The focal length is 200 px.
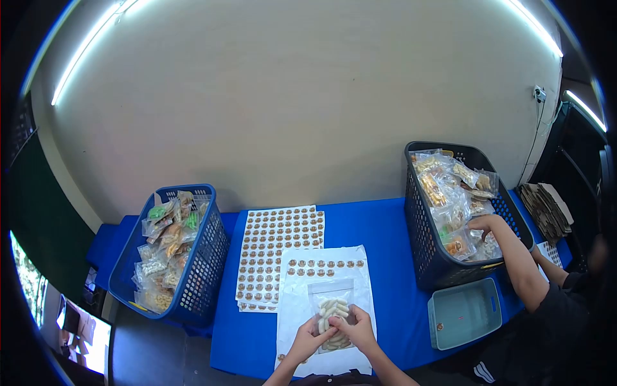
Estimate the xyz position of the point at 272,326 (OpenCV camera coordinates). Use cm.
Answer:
(-14.0, 46.8, 58.5)

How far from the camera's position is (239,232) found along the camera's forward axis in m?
0.906

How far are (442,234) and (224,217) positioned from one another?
105.3 cm

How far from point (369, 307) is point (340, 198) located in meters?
0.502

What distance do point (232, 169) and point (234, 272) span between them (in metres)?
0.460

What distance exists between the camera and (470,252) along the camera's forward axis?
449 millimetres

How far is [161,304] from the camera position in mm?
483

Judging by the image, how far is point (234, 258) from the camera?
0.795m

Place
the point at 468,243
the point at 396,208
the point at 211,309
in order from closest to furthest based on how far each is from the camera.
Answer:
the point at 468,243 < the point at 211,309 < the point at 396,208

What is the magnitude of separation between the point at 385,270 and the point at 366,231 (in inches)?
8.05

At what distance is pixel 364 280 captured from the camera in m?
0.694

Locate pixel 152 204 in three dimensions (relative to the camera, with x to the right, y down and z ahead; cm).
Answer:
(-78.5, 4.3, 73.3)

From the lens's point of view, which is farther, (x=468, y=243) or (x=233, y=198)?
(x=233, y=198)

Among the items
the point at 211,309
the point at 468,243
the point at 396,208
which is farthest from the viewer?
the point at 396,208

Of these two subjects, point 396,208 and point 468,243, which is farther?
point 396,208

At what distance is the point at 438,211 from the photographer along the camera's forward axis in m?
0.538

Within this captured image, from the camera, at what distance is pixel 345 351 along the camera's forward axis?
48.5 cm

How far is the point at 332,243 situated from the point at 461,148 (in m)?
0.751

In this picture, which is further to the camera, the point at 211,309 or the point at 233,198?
the point at 233,198

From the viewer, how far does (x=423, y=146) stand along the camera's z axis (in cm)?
71.0

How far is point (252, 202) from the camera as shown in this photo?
38.42 inches

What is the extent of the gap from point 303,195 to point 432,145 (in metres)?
0.621

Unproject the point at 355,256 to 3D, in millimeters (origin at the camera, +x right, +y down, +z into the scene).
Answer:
(179, 249, 777)
